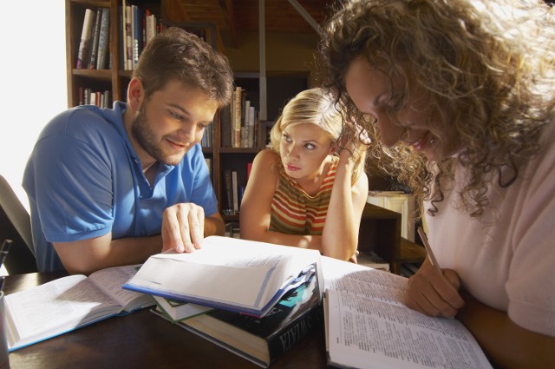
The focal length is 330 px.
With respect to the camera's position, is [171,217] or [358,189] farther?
[358,189]

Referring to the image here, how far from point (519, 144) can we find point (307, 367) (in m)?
0.47

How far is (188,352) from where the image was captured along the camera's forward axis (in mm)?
466

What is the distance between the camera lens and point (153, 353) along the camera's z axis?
18.1 inches

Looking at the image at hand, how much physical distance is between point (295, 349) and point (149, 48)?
1011 mm

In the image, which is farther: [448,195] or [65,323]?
[448,195]

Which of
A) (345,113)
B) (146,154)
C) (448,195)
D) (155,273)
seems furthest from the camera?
(146,154)

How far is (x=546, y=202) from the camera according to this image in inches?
18.3

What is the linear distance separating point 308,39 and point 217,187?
2.84m

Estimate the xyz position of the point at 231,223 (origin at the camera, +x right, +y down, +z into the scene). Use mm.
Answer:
(-292, 246, 2059)

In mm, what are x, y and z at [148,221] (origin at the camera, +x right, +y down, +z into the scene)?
(-421, 122, 1066)

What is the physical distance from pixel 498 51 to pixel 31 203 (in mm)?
1218

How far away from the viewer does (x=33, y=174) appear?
3.14 ft

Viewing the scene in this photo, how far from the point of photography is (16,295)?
604mm

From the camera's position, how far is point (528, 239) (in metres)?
0.47

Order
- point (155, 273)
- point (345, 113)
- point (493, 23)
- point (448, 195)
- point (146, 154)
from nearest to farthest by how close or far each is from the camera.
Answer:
1. point (493, 23)
2. point (155, 273)
3. point (448, 195)
4. point (345, 113)
5. point (146, 154)

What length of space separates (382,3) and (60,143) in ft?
2.79

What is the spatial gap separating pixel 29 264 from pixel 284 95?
322 centimetres

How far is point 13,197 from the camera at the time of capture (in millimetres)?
1016

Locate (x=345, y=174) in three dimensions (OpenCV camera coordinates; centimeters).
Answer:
(26, -4, 126)

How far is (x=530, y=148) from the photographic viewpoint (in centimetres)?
51

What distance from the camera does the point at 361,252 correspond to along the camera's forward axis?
1830mm

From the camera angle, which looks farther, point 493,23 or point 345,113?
point 345,113
